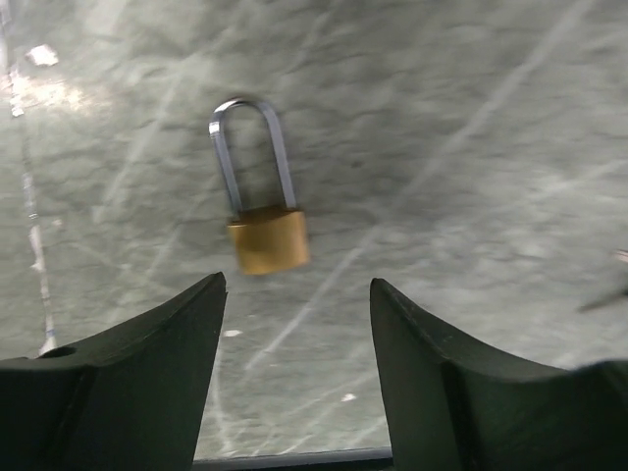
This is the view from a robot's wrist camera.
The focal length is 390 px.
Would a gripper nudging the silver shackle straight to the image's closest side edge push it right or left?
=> Left.
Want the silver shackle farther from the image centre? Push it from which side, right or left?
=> Right.
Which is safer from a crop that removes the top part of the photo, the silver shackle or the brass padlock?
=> The brass padlock.
